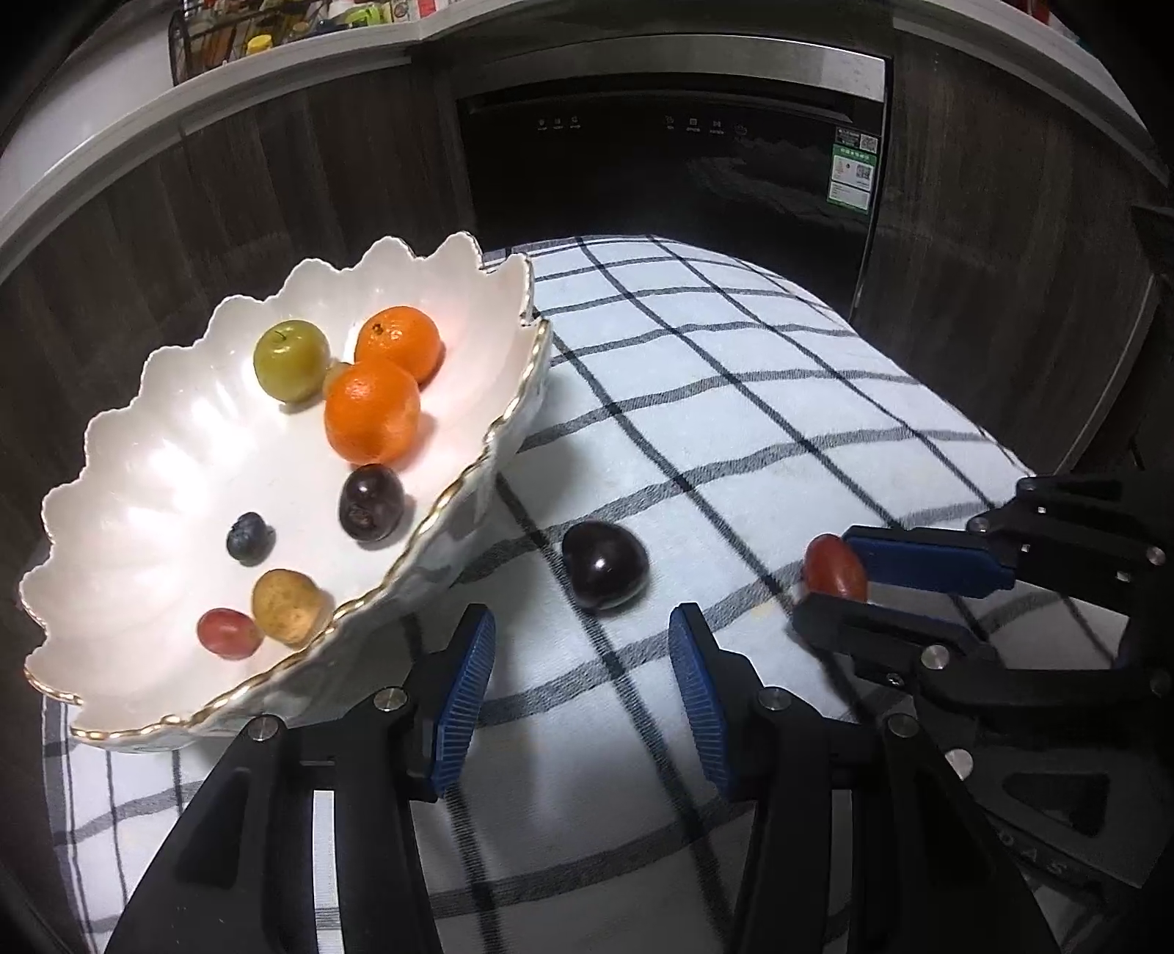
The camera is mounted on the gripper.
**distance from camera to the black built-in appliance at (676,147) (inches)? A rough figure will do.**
15 in

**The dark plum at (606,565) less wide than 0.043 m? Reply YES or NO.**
YES

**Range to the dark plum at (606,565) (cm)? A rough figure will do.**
13 cm

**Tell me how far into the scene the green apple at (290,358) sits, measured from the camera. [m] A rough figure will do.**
0.20 m

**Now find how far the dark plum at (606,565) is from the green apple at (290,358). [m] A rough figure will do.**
0.20 m

